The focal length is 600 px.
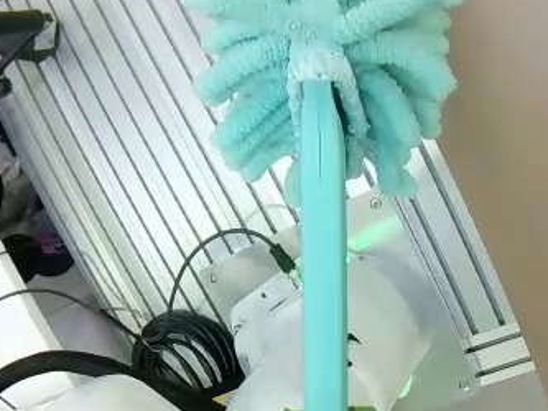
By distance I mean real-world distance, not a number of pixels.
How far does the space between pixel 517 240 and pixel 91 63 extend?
501 mm

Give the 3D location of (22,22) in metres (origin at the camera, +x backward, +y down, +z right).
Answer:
(-0.508, -0.176, -0.235)

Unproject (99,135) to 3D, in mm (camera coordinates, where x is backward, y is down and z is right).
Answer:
(-679, -85, -205)

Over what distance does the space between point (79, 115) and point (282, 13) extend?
611 millimetres

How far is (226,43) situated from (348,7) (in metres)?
0.03

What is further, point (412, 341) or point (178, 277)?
point (178, 277)

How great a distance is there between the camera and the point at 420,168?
540 millimetres

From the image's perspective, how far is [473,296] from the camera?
55.0 cm

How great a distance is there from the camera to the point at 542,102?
35.7 centimetres

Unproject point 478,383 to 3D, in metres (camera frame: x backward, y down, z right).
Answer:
(-0.568, 0.181, 0.211)

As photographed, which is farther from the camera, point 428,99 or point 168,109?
point 168,109

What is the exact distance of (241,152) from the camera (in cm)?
14.2

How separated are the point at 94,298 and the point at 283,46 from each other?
0.69m

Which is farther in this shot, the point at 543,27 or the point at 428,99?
the point at 543,27

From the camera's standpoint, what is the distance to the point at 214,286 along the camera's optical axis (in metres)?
0.66

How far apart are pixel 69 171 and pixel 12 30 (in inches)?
9.45

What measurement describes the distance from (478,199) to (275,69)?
298mm

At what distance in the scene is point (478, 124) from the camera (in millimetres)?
378

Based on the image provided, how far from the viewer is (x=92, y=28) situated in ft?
2.11

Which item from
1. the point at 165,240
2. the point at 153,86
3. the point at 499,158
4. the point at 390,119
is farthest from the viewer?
the point at 165,240

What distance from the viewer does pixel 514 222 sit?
1.262 feet

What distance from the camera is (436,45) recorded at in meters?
0.13

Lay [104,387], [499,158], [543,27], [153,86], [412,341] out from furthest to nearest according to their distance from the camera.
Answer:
[153,86]
[412,341]
[499,158]
[543,27]
[104,387]
